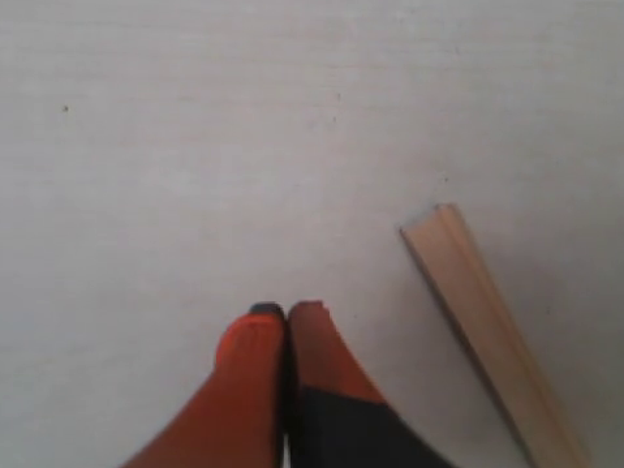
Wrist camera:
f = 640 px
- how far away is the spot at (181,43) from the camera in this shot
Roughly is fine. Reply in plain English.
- I'd estimate 19 centimeters.
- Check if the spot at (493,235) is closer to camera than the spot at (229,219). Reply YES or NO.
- NO
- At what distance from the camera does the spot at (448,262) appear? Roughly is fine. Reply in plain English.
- It's roughly 23 centimeters from the lens.
